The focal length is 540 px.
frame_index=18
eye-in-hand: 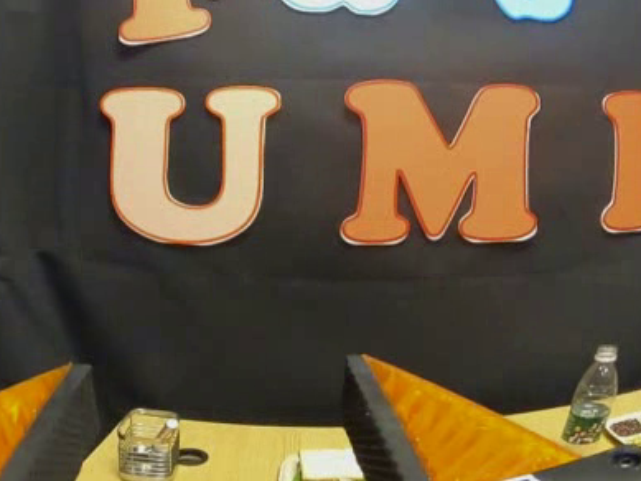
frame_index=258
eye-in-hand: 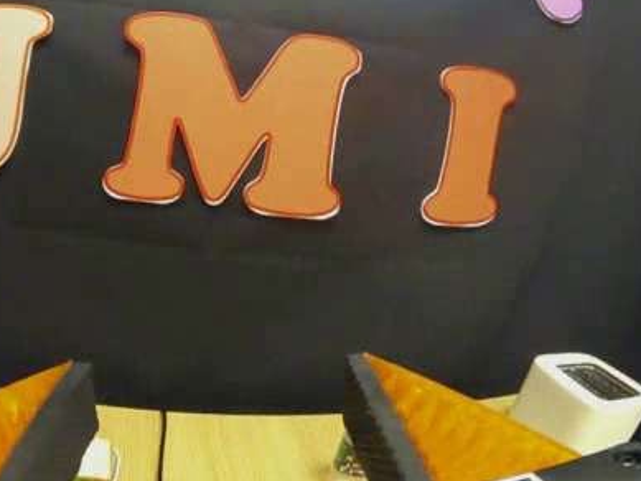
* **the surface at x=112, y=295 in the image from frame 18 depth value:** 94.9 centimeters.
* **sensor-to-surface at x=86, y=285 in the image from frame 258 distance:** 76.1 centimeters.
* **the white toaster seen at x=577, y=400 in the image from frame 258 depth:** 65.7 centimeters.
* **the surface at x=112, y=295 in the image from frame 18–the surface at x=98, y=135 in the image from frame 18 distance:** 35.3 centimeters.
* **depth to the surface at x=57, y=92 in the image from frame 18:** 90.6 centimeters.
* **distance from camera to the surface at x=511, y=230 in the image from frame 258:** 97.6 centimeters.
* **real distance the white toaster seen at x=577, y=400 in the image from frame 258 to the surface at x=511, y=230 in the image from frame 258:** 42.6 centimeters.
